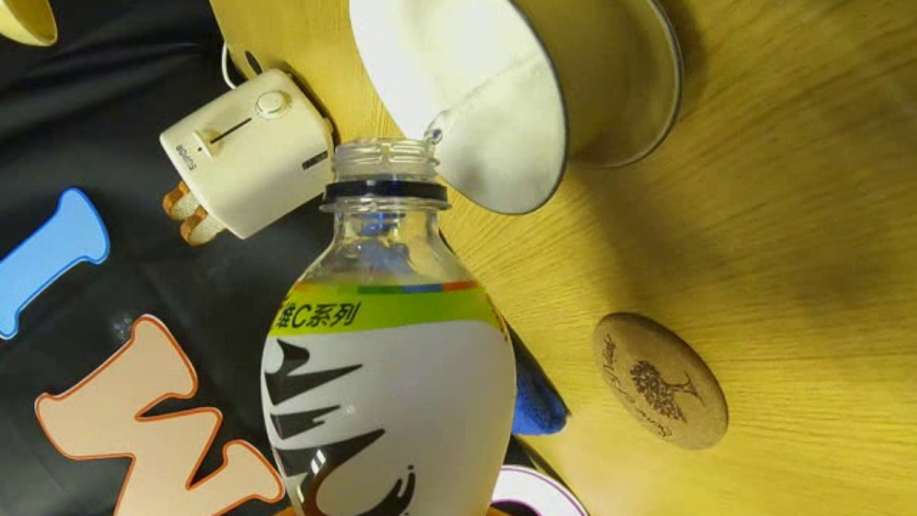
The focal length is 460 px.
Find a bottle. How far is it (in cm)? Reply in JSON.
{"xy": [387, 347], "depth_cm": 8.2}
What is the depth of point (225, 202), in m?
0.42
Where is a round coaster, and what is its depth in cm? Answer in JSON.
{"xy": [679, 422], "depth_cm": 22.2}
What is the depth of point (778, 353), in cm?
12.7
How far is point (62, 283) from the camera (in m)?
0.63
